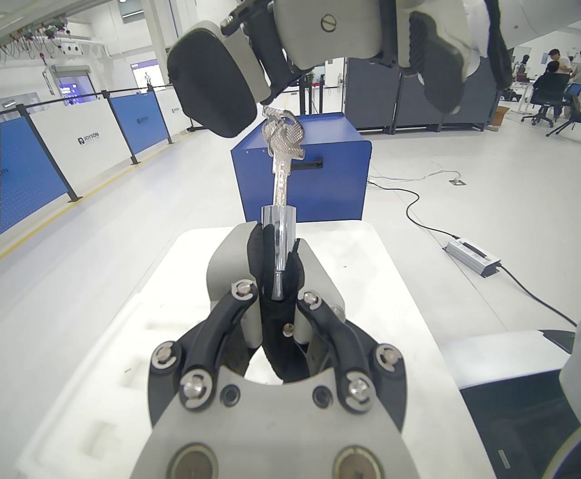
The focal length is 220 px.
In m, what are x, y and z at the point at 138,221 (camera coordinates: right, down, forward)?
(-1.373, -0.223, 2.103)

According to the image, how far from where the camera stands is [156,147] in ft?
15.654

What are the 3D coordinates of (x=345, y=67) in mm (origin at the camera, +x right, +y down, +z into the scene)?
(1077, -2812, 3327)

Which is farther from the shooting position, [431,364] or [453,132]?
[453,132]

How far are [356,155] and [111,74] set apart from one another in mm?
6732

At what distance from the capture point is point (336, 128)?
781 millimetres

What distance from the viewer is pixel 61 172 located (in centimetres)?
258.4

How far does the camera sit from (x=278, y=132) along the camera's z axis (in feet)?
0.398

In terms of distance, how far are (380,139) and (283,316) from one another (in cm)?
433.6

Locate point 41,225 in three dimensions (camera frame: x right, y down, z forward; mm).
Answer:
(-2730, -210, 2312)

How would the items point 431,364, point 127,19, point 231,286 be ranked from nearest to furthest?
point 231,286
point 431,364
point 127,19

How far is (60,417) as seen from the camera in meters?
0.272

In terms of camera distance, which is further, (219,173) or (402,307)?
(219,173)

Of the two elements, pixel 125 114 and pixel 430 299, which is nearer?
pixel 430 299

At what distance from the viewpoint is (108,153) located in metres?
3.312

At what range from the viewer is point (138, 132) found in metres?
3.912

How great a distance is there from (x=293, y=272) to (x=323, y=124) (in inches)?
37.33

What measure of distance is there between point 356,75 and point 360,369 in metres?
4.422

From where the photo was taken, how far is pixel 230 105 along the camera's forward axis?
5.58 inches

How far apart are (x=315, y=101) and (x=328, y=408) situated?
4.982m

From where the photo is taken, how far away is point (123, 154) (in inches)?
141.91

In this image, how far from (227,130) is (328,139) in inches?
22.78

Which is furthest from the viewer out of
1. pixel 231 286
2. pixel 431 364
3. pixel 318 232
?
pixel 318 232
